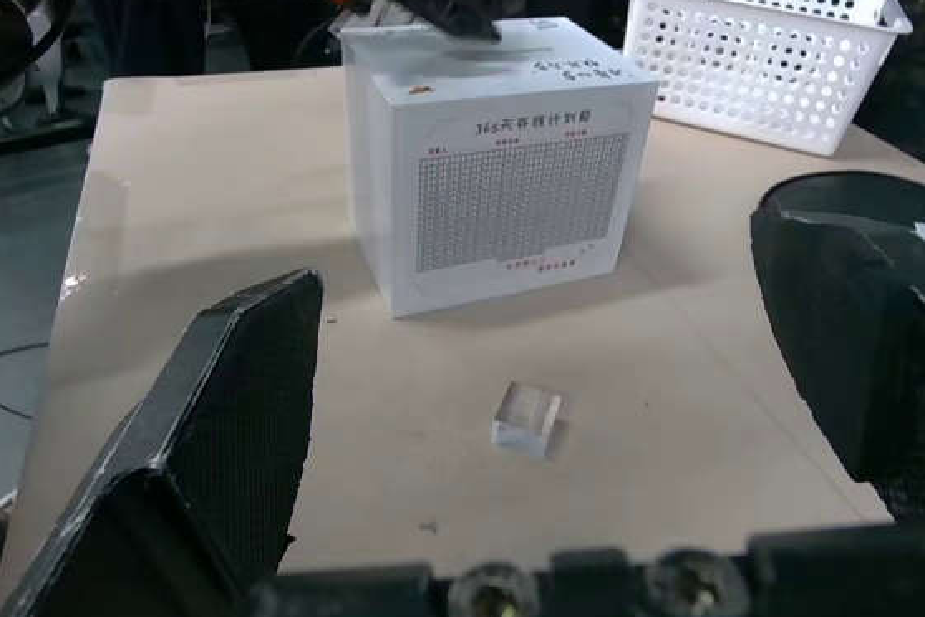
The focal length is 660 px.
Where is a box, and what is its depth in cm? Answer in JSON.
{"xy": [496, 151], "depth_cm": 37.2}
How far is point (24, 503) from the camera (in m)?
0.286
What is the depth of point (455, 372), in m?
0.389
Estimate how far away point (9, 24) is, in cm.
32.1
